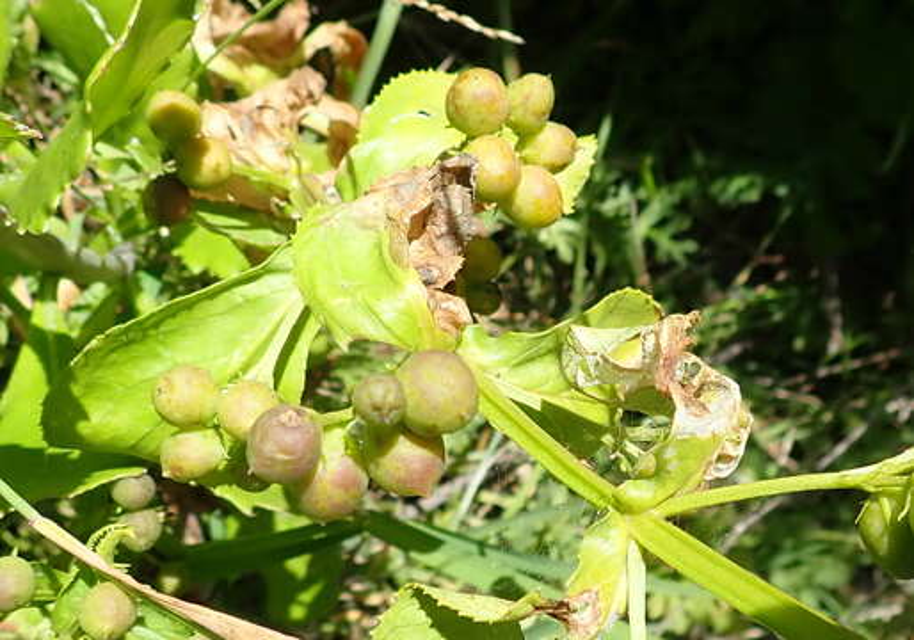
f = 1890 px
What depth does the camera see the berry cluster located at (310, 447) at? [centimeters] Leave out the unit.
13.0
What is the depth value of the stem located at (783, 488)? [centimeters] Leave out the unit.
12.5
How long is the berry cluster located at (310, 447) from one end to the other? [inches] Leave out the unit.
0.9
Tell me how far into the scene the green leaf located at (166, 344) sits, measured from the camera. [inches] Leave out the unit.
5.8
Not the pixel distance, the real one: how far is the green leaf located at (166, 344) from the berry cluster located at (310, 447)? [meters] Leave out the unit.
0.024
